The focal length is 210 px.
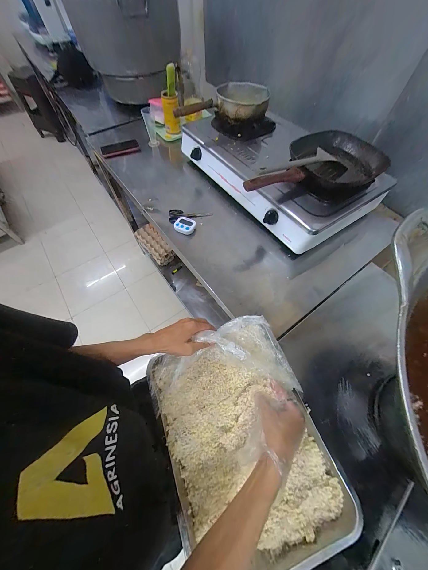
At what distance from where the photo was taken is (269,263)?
0.788 m

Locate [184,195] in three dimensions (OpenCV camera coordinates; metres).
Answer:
(-0.129, -0.390, 0.904)

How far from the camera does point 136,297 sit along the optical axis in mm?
1672

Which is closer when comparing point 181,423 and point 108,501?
point 108,501

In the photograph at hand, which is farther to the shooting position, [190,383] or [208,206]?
[208,206]

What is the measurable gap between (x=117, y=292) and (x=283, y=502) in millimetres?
1642

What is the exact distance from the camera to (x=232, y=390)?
1.404ft

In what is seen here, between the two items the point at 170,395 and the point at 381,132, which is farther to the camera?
the point at 381,132

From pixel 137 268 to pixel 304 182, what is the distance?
1416mm

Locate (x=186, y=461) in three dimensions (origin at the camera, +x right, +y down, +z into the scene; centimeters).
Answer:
(-5.2, 32.9, 38.7)

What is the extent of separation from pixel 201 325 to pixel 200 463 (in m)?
0.249

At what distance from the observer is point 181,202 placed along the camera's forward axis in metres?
0.916

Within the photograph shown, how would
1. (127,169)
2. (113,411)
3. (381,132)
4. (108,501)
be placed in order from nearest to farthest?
(108,501) → (113,411) → (381,132) → (127,169)

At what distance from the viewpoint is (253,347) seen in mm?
446

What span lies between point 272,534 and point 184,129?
1171 millimetres

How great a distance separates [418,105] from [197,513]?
3.591 feet

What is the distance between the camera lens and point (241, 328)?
46.7 centimetres

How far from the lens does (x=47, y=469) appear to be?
19.0cm

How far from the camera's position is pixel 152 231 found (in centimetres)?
146.6

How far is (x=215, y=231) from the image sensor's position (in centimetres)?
82.0

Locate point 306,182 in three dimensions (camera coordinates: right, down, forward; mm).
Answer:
(258, -286, 581)

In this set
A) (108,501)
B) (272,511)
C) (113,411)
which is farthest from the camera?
(272,511)

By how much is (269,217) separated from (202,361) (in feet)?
1.501
